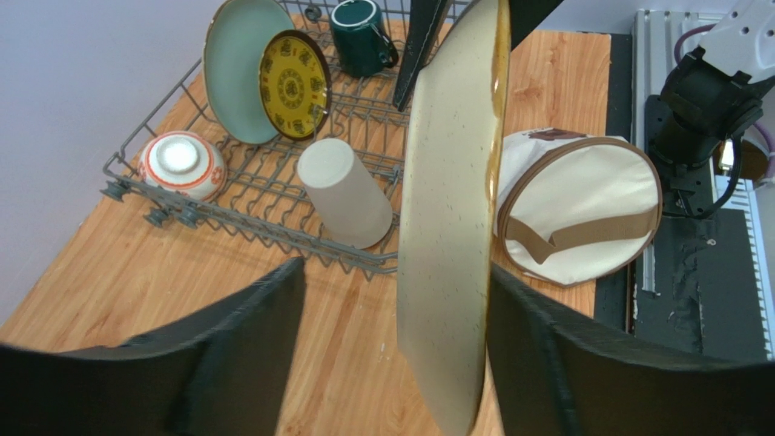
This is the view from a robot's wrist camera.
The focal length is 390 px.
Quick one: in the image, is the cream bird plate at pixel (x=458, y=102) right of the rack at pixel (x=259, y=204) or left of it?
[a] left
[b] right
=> b
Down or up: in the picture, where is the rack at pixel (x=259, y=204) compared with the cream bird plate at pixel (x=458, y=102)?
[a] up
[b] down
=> b
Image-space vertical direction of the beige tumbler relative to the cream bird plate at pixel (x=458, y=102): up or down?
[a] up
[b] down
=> b
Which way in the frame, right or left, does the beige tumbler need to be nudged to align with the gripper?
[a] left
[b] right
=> b
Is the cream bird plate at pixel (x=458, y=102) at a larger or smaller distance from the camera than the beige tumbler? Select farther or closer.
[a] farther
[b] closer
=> b
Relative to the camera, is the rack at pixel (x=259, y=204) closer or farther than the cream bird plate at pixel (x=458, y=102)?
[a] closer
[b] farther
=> b
